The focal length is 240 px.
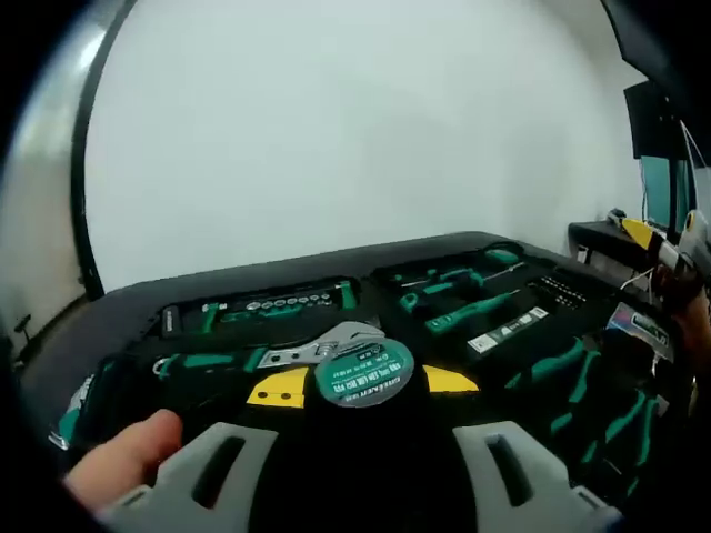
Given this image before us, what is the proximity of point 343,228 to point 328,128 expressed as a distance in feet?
0.810

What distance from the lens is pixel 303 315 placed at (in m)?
0.217

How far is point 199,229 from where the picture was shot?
1.535 feet

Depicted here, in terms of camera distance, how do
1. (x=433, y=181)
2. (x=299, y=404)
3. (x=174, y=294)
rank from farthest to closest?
(x=433, y=181), (x=174, y=294), (x=299, y=404)

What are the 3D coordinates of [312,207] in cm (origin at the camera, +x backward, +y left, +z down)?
(-52.9, 11.0, -13.9)

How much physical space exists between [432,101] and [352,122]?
24.2cm

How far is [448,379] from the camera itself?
92mm

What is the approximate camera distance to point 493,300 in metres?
0.213

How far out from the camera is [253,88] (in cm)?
39.1

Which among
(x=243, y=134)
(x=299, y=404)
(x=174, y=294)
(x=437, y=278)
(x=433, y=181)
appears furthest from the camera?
(x=433, y=181)

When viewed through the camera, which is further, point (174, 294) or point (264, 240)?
point (264, 240)

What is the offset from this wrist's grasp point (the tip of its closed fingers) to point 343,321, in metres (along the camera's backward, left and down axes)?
(-0.078, 0.011, -0.002)

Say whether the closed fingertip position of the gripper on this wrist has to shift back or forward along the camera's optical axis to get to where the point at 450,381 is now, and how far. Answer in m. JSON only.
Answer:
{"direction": "back", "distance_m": 0.034}

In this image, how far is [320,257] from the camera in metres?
0.505

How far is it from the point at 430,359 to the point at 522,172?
32.80 inches

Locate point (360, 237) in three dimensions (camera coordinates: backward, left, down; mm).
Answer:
(-582, -2, -74)

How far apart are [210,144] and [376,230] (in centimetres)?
46.7

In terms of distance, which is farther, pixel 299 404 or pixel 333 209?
pixel 333 209

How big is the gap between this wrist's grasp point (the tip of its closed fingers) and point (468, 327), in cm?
11.0

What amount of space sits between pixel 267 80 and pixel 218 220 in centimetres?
36.0

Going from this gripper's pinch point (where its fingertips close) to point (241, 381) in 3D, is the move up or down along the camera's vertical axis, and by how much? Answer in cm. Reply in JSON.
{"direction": "down", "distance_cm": 2.7}

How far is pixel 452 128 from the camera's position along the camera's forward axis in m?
0.540

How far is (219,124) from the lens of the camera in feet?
1.314

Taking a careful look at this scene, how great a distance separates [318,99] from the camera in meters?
0.443

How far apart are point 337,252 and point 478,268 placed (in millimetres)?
322

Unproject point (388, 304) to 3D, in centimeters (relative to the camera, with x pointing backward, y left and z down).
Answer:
(-22.6, -2.8, 3.7)

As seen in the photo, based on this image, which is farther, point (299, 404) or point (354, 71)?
point (354, 71)
